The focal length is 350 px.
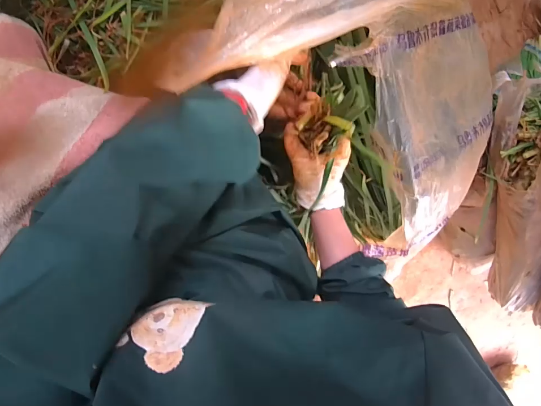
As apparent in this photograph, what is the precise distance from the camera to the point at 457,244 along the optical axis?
0.840 meters

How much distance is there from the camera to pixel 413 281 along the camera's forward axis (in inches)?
40.89

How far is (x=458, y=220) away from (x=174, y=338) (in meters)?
0.766

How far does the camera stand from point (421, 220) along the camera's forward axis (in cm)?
45.1

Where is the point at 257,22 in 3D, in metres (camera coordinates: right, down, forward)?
(-0.007, -0.104, 0.184)

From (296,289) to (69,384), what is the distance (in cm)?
26.7

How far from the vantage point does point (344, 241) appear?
1.441 ft

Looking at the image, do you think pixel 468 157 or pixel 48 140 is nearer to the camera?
pixel 48 140

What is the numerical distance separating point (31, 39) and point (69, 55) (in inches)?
2.42

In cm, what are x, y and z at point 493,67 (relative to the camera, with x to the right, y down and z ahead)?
(61.9, -34.9, 75.7)

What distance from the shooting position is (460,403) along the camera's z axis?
0.169 metres

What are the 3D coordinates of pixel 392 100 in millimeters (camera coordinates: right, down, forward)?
(137, -112, 361)

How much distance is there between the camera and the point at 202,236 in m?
0.318

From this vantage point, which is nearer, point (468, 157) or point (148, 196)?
point (148, 196)

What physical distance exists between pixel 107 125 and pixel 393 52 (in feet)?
1.015

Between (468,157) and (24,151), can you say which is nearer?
(24,151)

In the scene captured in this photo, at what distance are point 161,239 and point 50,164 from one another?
10.8cm

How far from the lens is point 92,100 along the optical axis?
0.901 ft

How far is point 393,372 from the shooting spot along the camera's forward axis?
18.5cm

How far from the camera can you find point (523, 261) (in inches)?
23.52

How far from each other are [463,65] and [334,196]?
0.273m
